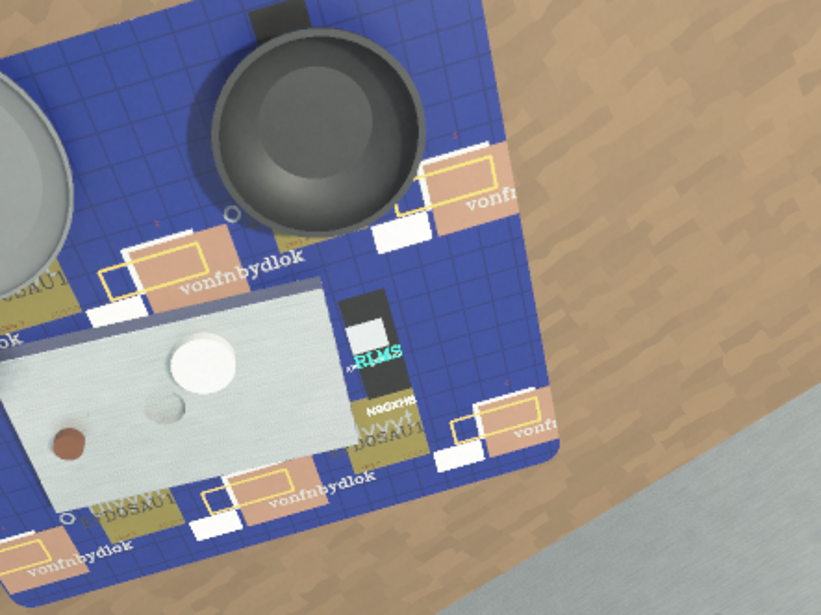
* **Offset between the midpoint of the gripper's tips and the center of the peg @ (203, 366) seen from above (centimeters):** 17.2
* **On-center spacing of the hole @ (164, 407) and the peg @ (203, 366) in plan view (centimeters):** 3.9
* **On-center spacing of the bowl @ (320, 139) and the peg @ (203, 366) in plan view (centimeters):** 14.3
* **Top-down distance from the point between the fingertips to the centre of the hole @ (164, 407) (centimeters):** 20.8
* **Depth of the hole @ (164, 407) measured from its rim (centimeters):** 0.6
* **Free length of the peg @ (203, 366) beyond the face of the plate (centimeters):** 0.7
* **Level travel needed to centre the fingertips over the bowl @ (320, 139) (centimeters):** 4.0
